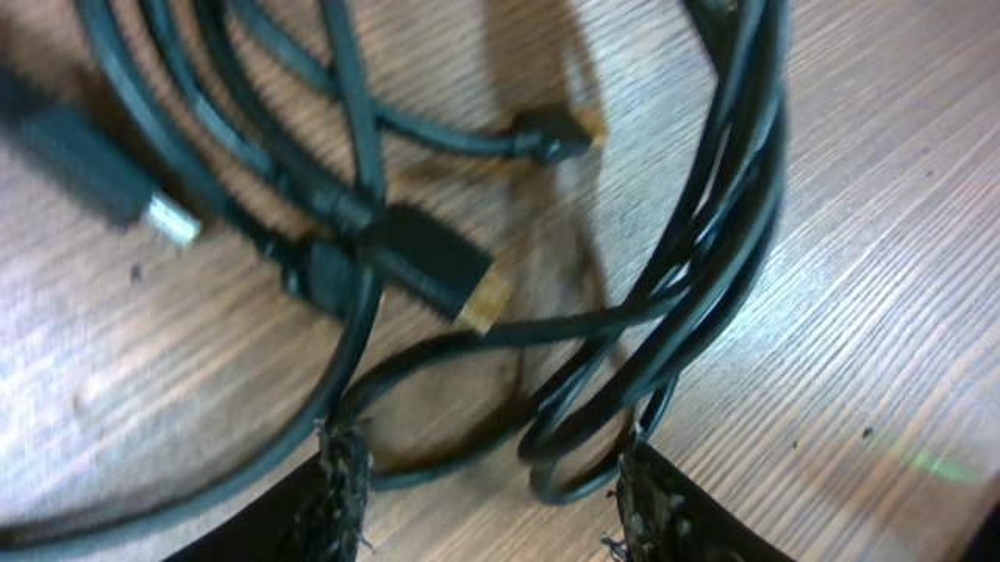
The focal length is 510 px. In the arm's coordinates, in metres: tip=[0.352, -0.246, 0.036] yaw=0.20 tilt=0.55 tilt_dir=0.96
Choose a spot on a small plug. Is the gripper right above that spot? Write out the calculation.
Small plug: at (567, 131)
Spot straight below the gripper: (425, 390)
Offset right in the image ~ 0.035 m
Offset up in the image ~ 0.071 m
Image right, in the arm's axes = (cos(yaw), sin(yaw)) = (cos(0.20), sin(0.20)) = (0.980, 0.199)
Image up, in the arm's axes = (-sin(yaw), cos(yaw)) = (-0.199, 0.980)
Move = offset right * image right + offset up * image up = 0.035 * (0.980, 0.199) + 0.071 * (-0.199, 0.980) = (0.020, 0.077) m
Goal = tip + move = (0.352, -0.246) + (0.020, 0.077) = (0.372, -0.169) m
Length of the move = sqrt(0.020**2 + 0.077**2) = 0.080 m
Lined up (within 0.02 m)? 0.080 >= 0.02, so no
